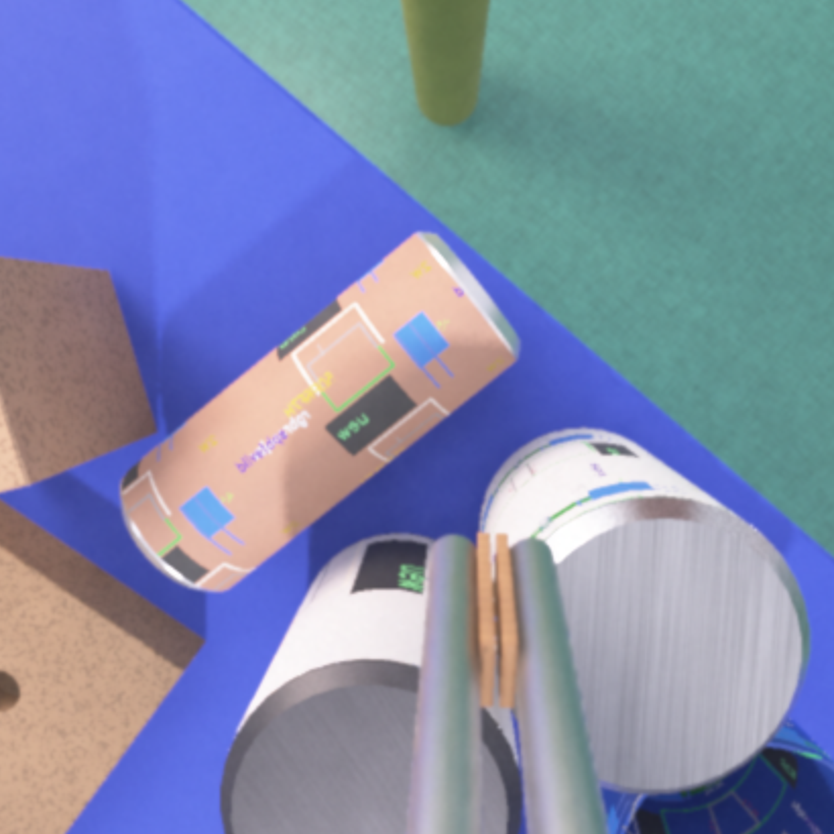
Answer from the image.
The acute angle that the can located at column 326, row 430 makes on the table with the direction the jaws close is 40°.
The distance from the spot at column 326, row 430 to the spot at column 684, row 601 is 112 mm.
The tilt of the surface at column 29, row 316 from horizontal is 90°.
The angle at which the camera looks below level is 82°.
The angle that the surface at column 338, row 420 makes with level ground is 10°.
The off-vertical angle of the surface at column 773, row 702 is 89°.
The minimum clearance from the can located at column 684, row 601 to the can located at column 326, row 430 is 29 mm.
